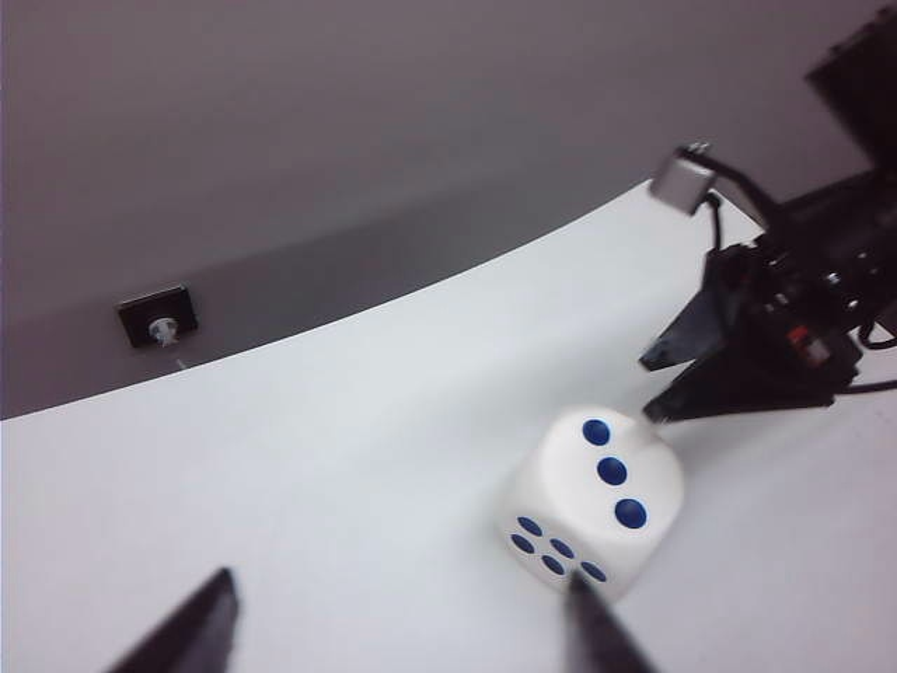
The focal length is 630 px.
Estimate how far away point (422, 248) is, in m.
1.017
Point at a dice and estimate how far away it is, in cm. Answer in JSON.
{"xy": [596, 497], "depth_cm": 32.7}
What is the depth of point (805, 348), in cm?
28.2
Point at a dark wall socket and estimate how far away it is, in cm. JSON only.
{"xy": [159, 320], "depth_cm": 83.5}
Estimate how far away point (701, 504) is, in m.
0.425
